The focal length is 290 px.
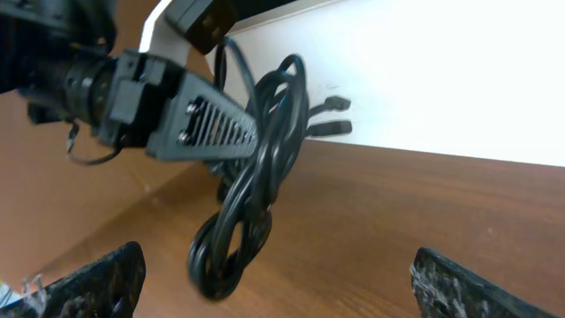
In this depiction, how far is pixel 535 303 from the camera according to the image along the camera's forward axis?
0.350 m

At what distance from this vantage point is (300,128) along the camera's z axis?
0.165 meters

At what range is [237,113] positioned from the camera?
0.205 metres

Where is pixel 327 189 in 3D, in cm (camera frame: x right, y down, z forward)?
(10.5, 7.2, 67.7)

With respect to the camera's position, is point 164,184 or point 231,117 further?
point 164,184

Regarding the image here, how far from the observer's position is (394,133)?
0.705 metres

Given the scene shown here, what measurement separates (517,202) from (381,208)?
0.710ft

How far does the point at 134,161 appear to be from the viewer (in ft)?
3.038

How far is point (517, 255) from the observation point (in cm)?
40.5

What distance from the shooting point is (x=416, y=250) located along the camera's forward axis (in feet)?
1.524

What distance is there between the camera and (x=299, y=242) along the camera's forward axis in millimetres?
564

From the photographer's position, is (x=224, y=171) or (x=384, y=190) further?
(x=384, y=190)

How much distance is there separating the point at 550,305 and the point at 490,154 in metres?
0.314

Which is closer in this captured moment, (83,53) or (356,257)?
(83,53)

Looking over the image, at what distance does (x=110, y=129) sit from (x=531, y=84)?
0.606 metres

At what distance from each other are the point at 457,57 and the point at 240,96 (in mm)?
717

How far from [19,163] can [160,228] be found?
1.273 feet

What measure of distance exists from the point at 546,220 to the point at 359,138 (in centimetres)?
42.6

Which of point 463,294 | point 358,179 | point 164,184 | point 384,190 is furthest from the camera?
point 164,184

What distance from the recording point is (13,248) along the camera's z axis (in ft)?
2.451

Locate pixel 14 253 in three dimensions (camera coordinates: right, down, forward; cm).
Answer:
(-69.8, 24.6, 75.0)

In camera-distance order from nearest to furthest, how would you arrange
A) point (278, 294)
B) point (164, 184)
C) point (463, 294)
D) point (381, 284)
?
point (463, 294), point (381, 284), point (278, 294), point (164, 184)

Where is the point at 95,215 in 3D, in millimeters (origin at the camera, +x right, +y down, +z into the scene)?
(-565, 171, 868)
